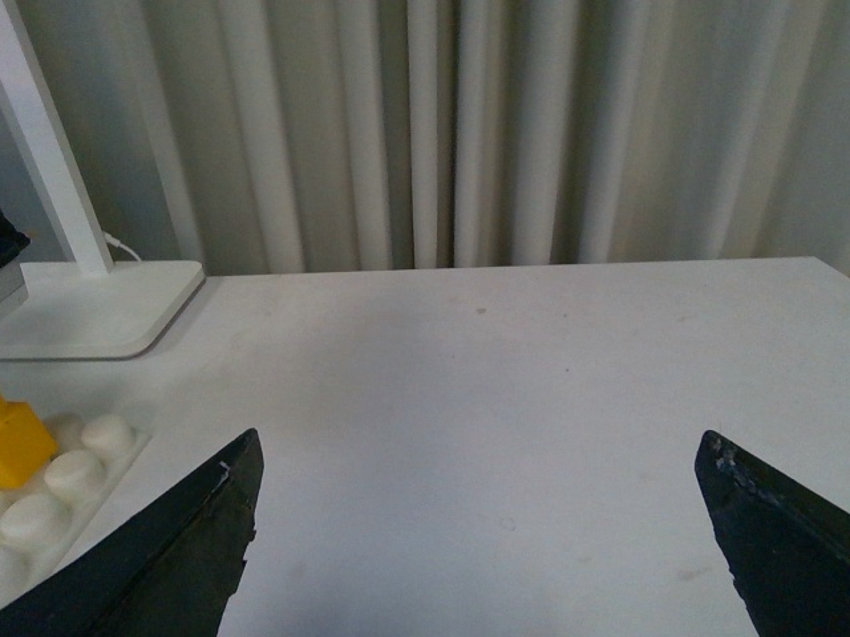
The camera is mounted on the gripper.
Q1. Give the two-axis move, ignoring depth, that centers the gripper on the yellow block. [centimeters]
A1. left: 23.7 centimetres / down: 14.1 centimetres

Q2. Tool tip moves 9 centimetres along its heading. Still short of the yellow block afterwards? Answer yes or no.
A2. yes

